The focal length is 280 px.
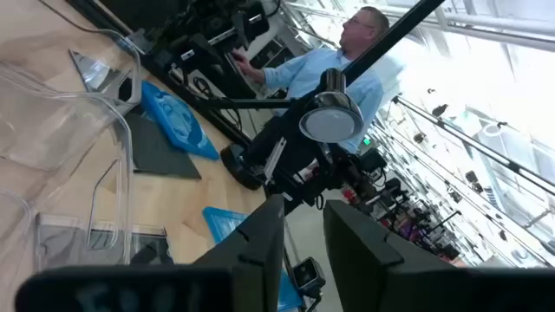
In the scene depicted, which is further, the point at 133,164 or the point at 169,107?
the point at 169,107

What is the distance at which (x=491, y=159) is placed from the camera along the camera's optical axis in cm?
361.8

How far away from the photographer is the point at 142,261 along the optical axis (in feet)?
0.816

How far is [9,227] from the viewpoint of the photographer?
0.186 metres

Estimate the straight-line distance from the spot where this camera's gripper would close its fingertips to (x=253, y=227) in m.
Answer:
0.038

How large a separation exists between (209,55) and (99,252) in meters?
0.435

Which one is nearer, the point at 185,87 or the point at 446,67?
the point at 185,87

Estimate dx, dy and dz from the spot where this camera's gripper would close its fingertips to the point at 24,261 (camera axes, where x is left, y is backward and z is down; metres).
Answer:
(0.176, -0.071, 0.048)

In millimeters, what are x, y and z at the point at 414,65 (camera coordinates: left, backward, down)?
(-1826, -3772, -1263)

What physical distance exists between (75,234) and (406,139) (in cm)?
428.6

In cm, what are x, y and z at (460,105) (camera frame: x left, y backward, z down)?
(-241.0, -370.6, -71.3)

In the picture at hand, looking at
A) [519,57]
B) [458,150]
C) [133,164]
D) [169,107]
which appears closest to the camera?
[133,164]

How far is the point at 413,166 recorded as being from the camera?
13.023ft

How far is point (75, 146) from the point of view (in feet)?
0.884

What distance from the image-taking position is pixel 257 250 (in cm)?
6.4

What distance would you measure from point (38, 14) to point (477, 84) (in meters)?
4.141

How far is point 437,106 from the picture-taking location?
3820mm

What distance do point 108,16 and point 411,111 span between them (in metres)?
4.112

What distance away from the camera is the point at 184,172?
0.388m

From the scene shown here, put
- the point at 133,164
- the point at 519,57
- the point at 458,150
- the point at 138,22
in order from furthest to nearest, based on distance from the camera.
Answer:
the point at 458,150 > the point at 519,57 > the point at 138,22 > the point at 133,164

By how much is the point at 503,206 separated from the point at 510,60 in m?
1.955

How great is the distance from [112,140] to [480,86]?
4.124 metres

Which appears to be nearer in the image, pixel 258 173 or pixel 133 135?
pixel 133 135

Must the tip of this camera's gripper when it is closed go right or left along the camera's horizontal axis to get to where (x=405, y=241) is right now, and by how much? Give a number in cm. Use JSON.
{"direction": "right", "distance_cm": 2.1}

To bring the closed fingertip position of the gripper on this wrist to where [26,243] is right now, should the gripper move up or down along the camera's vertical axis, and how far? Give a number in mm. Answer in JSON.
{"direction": "down", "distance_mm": 38}

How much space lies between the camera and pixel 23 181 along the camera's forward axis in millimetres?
212

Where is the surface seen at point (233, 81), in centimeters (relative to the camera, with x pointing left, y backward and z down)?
(12.1, -73.6, -20.2)
